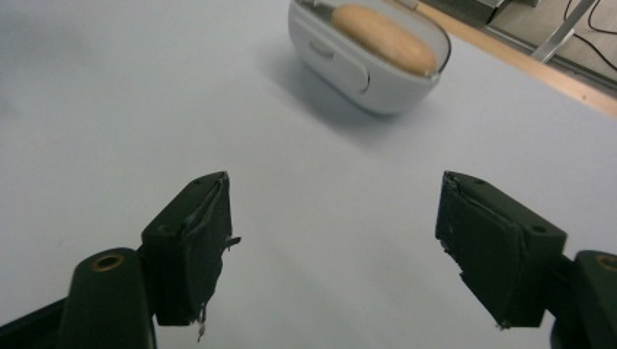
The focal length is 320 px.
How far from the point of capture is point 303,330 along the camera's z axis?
0.174 meters

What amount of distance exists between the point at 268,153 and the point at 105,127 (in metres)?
0.128

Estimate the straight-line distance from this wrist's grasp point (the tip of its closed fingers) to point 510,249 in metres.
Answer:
0.057

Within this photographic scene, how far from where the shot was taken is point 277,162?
231 millimetres

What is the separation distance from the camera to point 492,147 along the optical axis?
247mm

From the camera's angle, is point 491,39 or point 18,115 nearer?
point 18,115

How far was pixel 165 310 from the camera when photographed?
0.070 metres

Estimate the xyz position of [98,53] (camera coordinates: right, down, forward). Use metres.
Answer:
(-0.190, -0.110, 0.284)

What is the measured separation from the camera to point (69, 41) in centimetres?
29.0

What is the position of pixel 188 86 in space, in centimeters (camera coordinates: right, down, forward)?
(-10.1, -7.4, 26.7)

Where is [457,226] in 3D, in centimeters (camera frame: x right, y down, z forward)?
(4.2, 1.5, 8.8)

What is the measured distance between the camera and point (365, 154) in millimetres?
238

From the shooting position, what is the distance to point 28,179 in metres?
0.215

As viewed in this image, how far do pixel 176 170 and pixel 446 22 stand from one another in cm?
33.4

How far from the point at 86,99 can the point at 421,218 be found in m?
0.274

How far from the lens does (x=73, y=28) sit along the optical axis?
0.299 meters

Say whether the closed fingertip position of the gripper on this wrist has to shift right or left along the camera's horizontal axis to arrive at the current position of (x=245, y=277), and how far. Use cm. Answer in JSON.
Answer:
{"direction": "left", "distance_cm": 4.6}

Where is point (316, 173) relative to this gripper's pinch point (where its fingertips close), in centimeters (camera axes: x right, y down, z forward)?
(-0.3, -0.7, 11.5)

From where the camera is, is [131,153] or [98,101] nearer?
[131,153]

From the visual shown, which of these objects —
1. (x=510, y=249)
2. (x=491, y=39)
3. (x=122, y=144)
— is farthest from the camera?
(x=491, y=39)

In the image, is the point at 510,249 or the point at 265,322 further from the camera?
the point at 265,322

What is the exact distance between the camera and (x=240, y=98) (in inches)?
10.33

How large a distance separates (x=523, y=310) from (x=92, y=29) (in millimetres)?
382

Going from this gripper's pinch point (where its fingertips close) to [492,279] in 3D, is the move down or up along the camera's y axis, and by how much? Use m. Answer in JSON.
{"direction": "down", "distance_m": 0.019}

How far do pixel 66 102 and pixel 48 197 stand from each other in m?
0.087

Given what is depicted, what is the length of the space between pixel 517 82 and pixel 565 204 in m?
0.125

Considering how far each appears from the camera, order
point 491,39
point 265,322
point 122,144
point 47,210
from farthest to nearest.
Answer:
point 491,39
point 122,144
point 47,210
point 265,322
